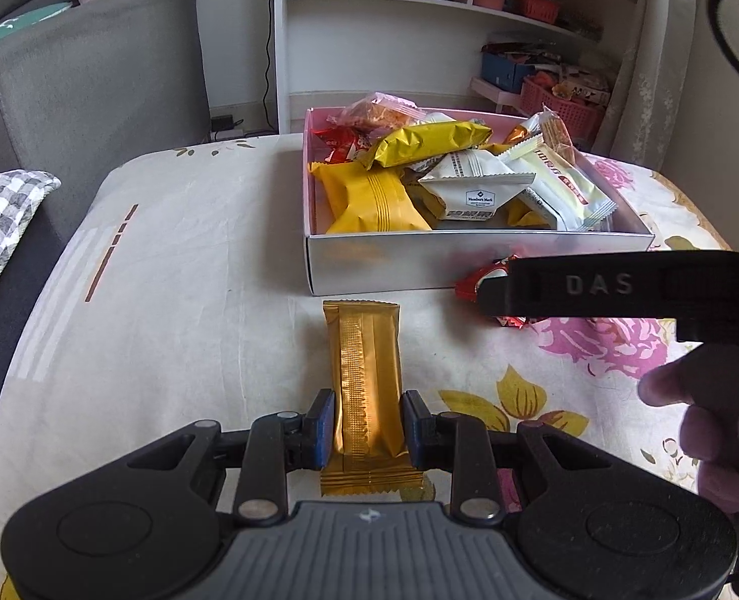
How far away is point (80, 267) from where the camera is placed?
230mm

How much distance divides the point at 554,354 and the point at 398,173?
156 millimetres

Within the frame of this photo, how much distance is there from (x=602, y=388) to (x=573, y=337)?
0.039 metres

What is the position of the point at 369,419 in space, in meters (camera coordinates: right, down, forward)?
(0.000, 0.046, 0.139)

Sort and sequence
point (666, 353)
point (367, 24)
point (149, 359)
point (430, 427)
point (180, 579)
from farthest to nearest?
1. point (367, 24)
2. point (666, 353)
3. point (149, 359)
4. point (430, 427)
5. point (180, 579)

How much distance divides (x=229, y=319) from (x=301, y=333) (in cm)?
4.5

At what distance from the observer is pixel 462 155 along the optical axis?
0.241 meters

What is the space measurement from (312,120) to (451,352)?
0.248 m

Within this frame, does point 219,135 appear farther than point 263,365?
Yes

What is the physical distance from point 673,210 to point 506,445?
478 mm

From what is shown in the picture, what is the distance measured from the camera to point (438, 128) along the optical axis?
0.742 feet

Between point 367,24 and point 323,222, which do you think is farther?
point 367,24

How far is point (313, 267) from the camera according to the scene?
8.17 inches

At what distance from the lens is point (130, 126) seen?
0.491m

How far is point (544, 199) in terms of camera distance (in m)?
0.234

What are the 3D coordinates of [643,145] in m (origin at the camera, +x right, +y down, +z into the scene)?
(0.702, -0.404, 0.714)

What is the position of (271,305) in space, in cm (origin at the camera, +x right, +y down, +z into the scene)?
(-5.8, 0.3, 21.8)

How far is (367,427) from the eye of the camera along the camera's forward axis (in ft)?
0.452

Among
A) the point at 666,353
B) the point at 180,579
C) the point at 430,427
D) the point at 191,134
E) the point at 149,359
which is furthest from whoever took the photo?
the point at 191,134

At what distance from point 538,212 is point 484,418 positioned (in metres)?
0.148

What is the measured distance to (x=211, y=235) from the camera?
255 mm

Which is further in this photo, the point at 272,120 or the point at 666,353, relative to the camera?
the point at 272,120

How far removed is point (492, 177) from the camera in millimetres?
226
